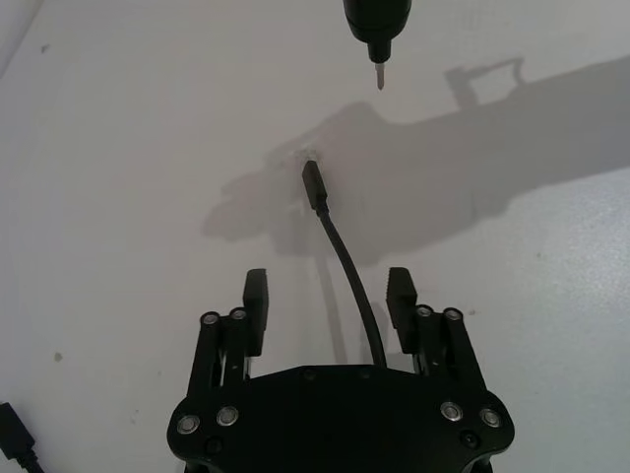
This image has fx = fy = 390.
please estimate depth for pixel <394, 196>
A. 20.1 centimetres
B. 11.4 centimetres
C. 6.4 centimetres
=> A.
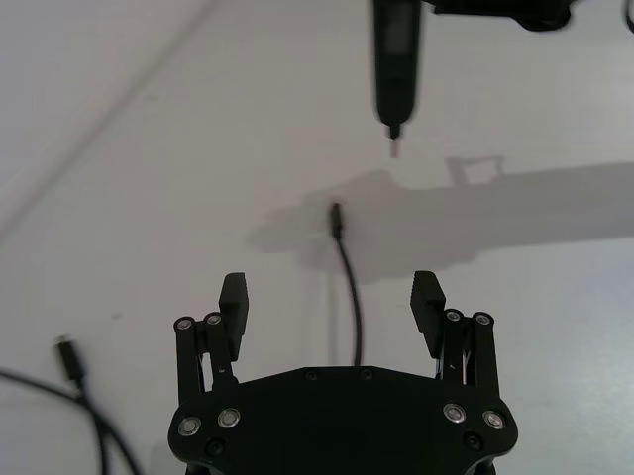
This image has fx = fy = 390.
please estimate depth for pixel <460, 205>
A. 30.9 centimetres
B. 45.5 centimetres
C. 67.2 centimetres
D. 20.9 centimetres
=> A.
